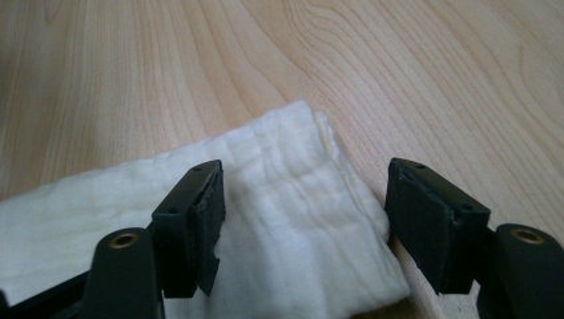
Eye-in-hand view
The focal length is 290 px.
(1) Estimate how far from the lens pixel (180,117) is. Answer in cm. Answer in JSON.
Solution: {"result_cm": 13.3}
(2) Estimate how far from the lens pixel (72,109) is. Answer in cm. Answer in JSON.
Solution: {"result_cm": 14.0}
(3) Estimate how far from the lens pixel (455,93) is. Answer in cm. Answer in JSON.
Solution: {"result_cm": 12.6}
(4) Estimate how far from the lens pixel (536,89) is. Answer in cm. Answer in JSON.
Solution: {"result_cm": 12.3}
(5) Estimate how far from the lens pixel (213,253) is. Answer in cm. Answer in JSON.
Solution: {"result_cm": 8.1}
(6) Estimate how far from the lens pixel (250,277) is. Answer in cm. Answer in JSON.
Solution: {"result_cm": 8.3}
